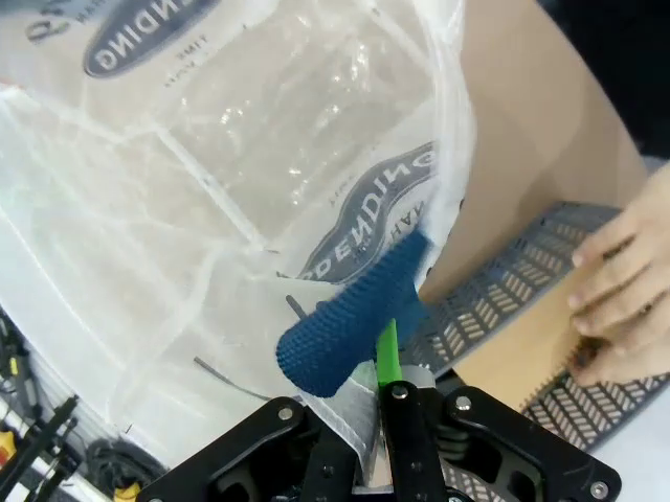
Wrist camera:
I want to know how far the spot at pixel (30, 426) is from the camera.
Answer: 64.2 cm.
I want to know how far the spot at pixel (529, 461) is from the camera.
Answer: 7.1 cm.
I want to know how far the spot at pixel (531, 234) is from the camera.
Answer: 34.7 cm.
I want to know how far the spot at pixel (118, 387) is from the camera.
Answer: 43.5 cm.
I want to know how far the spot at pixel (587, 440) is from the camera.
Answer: 30.5 cm.
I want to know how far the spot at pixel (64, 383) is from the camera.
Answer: 61.9 cm.
